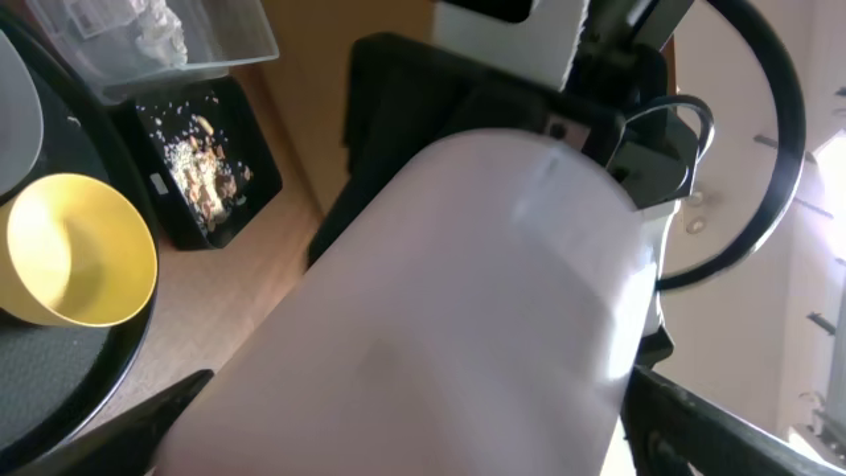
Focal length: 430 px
Input: fingertips—the yellow bowl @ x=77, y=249 distance? Measure in centimeters. Digits only.
Output: 39.5
